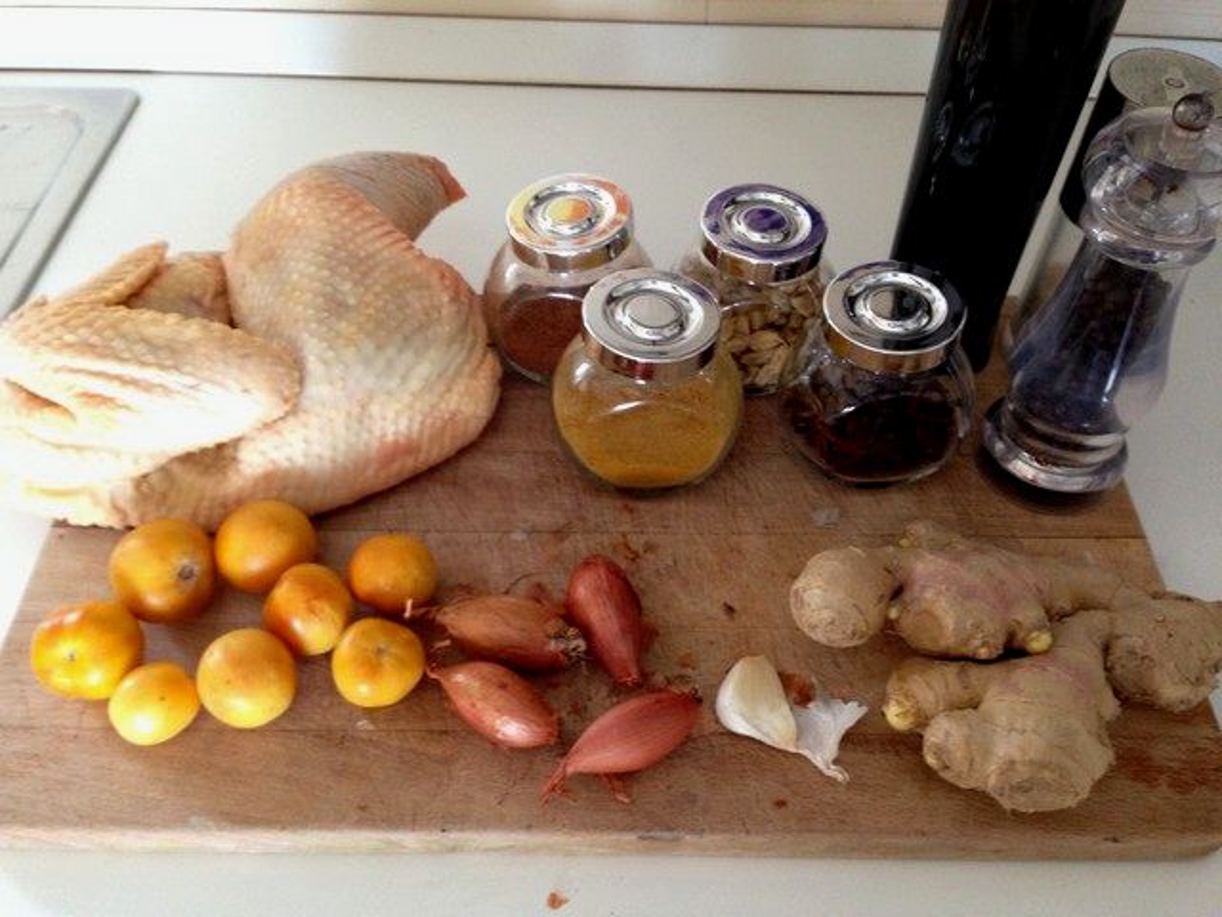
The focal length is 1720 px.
The glass spice jar at <881, 377> is roughly 6.4 centimetres across.
The object referred to as the jar of ground brown spice at <554, 266> is roughly 7.3 centimetres long.
The width of the silver screw-top lid at <650, 323> is 4.5 centimetres.
The purple-topped jar at <760, 276> is approximately 5.3 centimetres in width.
To fit around the jar of yellow turmeric powder at <648, 383>, the fingers should spread 6.3 centimetres.
The width across the jar of ground brown spice at <554, 266> works out to 5.2 centimetres.
Relative to the camera, the glass spice jar at <881, 377> sits at a depth of 58.0 centimetres.
